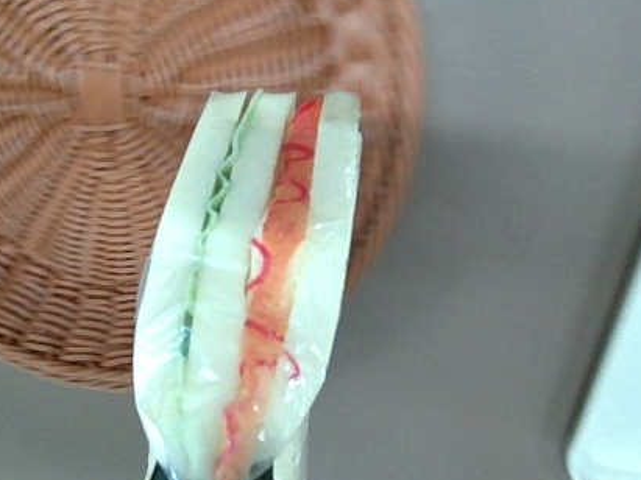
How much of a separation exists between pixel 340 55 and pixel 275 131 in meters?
0.122

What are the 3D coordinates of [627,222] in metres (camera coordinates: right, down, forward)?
(0.153, -0.009, 0.317)

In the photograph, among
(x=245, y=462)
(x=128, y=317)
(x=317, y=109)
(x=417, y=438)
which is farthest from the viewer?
(x=417, y=438)

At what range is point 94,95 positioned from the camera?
11.68 inches

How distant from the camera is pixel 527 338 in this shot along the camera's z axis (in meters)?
0.343

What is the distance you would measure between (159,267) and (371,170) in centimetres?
14.4

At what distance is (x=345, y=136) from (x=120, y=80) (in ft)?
0.565

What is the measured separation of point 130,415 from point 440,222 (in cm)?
22.9

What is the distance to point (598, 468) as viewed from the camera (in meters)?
0.366

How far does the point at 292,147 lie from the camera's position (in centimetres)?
16.3

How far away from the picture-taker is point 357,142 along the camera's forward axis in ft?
0.542

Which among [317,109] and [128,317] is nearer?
[317,109]

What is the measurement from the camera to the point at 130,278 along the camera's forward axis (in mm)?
331

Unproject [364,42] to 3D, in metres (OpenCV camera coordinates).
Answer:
(0.018, -0.082, 0.257)

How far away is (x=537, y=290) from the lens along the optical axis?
1.092 feet

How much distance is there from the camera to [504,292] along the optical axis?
33.4 cm

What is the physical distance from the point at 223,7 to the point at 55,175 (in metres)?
0.125

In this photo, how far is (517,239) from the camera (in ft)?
1.063

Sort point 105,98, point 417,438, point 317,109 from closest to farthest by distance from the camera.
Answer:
1. point 317,109
2. point 105,98
3. point 417,438

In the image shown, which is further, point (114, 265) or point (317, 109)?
point (114, 265)

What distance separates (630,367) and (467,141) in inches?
6.20

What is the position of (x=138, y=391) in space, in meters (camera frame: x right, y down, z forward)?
(-0.039, 0.032, 0.124)

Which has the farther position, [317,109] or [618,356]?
[618,356]
